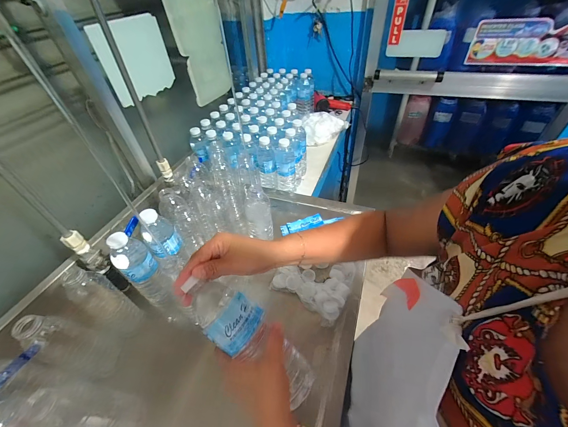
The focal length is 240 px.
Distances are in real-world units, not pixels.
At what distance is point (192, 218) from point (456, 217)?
447 mm

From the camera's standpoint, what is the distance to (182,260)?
1.792ft

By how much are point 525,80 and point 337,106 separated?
0.793 metres

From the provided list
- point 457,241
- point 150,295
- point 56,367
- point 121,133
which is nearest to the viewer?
point 457,241

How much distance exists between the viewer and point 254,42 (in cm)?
114.6

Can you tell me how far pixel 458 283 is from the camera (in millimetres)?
243

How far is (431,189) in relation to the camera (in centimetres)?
207.0

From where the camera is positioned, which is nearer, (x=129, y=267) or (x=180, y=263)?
(x=129, y=267)

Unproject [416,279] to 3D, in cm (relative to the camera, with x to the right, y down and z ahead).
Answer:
(15.6, 7.8, 28.8)

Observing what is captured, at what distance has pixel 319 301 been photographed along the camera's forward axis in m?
0.525

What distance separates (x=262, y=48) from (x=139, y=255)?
3.749ft

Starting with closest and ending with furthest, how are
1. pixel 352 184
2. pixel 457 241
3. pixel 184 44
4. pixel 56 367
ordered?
pixel 457 241, pixel 56 367, pixel 184 44, pixel 352 184

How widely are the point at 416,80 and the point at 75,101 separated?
133.4 centimetres

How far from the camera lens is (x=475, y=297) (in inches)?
8.67

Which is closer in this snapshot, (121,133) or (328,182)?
(121,133)

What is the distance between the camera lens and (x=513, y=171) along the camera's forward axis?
227 mm

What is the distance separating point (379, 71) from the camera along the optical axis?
114.0 cm

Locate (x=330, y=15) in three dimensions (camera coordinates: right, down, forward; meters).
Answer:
(0.218, -0.917, 1.136)

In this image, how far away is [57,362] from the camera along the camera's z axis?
0.385 m

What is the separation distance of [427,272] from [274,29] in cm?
126.5

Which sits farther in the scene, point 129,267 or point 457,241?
point 129,267

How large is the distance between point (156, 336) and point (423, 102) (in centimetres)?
228.9

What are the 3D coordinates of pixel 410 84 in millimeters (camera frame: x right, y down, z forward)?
(600, -611, 1163)
